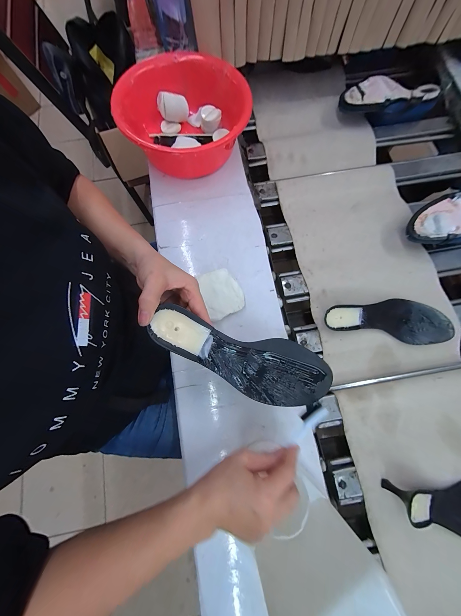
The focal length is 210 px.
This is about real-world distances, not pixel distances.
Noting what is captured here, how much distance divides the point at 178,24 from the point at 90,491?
5.631 ft

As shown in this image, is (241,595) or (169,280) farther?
(241,595)

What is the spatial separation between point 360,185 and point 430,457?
61.3 cm

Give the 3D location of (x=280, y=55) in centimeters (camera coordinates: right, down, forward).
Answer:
(12.0, -61.1, 51.0)

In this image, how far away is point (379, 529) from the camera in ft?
1.220

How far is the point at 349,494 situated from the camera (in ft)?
1.271

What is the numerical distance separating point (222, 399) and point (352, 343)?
0.300m

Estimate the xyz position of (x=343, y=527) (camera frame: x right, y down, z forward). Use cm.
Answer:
(14.5, 28.0, 26.9)

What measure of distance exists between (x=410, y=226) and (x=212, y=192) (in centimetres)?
45.6

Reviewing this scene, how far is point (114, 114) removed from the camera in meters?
0.424

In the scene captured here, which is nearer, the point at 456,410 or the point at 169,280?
the point at 169,280

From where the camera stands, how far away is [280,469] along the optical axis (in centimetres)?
24.7

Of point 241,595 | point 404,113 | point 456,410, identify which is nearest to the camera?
point 241,595

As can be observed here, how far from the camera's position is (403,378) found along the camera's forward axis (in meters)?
0.439

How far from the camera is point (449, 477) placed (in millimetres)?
389

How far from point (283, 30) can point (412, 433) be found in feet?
2.932

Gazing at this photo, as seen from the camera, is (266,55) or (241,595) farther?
(266,55)

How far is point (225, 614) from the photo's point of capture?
31.6 centimetres

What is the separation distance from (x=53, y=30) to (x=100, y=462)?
1917mm

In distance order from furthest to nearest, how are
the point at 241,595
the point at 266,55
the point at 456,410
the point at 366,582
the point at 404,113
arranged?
1. the point at 404,113
2. the point at 266,55
3. the point at 456,410
4. the point at 241,595
5. the point at 366,582

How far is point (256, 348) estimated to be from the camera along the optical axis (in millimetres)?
312

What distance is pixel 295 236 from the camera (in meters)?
0.519

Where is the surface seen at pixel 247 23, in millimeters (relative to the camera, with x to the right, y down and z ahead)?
(37, -611, 451)
